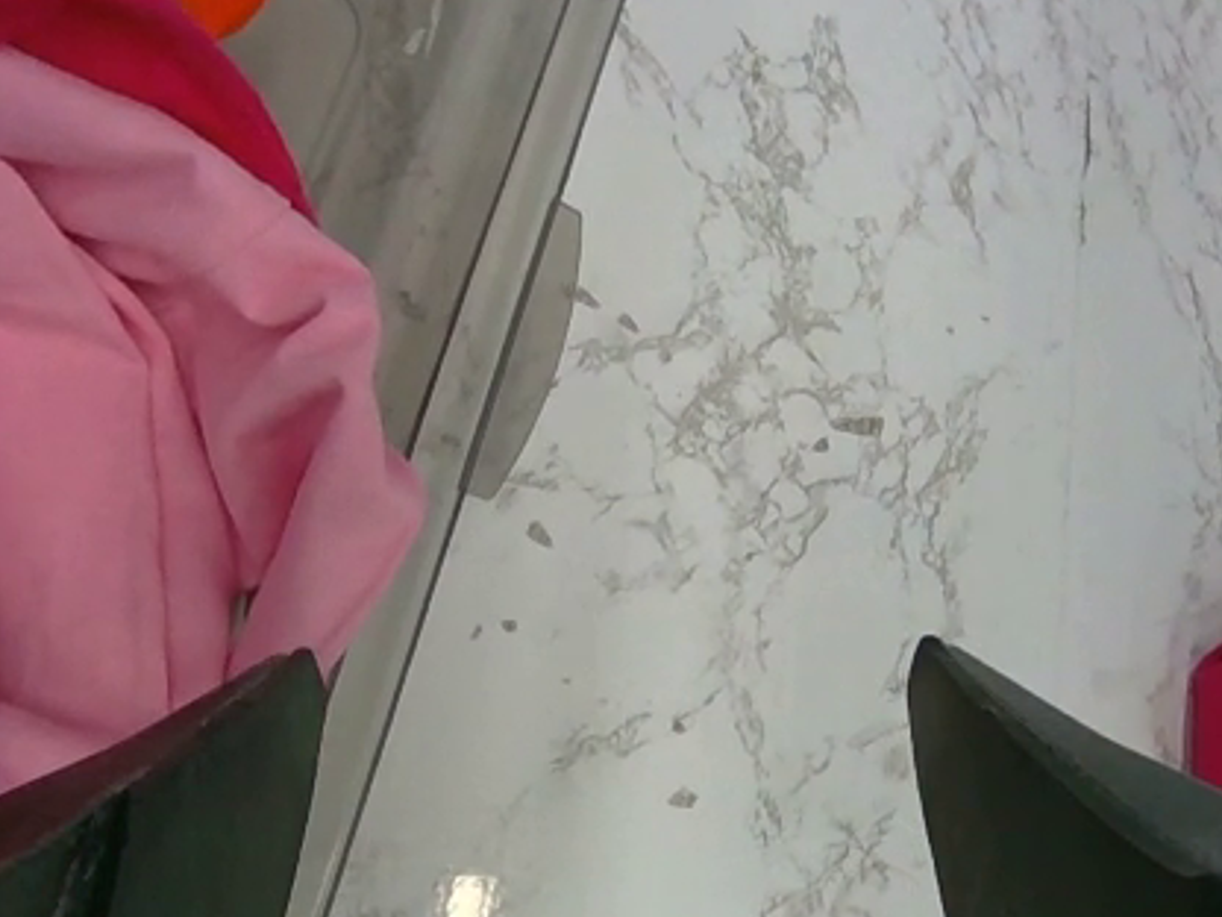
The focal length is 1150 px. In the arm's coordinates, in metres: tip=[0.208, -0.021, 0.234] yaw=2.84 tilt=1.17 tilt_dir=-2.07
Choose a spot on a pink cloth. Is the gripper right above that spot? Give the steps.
Pink cloth: at (165, 333)
Going straight down, the gripper lands at: (310, 763)
Gap right in the image ≈ -0.054 m
Gap up in the image ≈ 0.106 m
Image right, in the arm's axes = (cos(yaw), sin(yaw)) = (cos(2.84), sin(2.84)) = (-0.955, 0.297)
Image up, in the arm's axes = (-sin(yaw), cos(yaw)) = (-0.297, -0.955)
Move = gap right × image right + gap up × image up = -0.054 × (-0.955, 0.297) + 0.106 × (-0.297, -0.955) = (0.020, -0.117) m
Goal = tip + move = (0.208, -0.021) + (0.020, -0.117) = (0.228, -0.138) m
Length of the move = √(0.020² + (-0.117)²) = 0.119 m
Lined up (within 0.02 m)? 0.119 ≥ 0.02, so no
